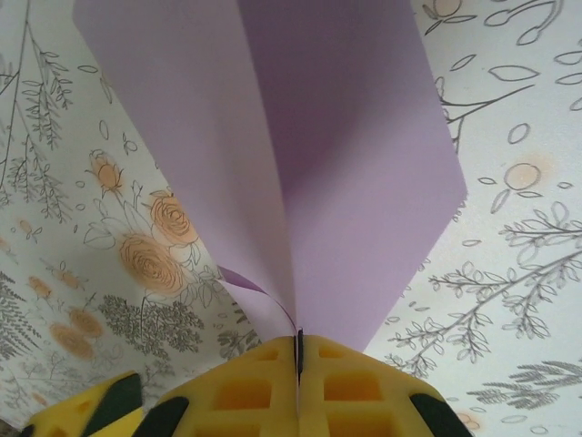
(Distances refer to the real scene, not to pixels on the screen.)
| the spot at x=389, y=184–the spot at x=94, y=180 distance | 0.138 m. |
| closest between the spot at x=85, y=217 and the spot at x=85, y=328 | The spot at x=85, y=217. |
| more distant of the spot at x=389, y=184 / the spot at x=200, y=275 | The spot at x=200, y=275. |
| estimated depth of the spot at x=153, y=15 | 0.115 m. |
| the spot at x=94, y=180 depth value | 0.170 m. |
| the spot at x=85, y=328 → the spot at x=200, y=275 length | 0.138 m. |
| measured depth of the spot at x=347, y=149 | 0.119 m. |
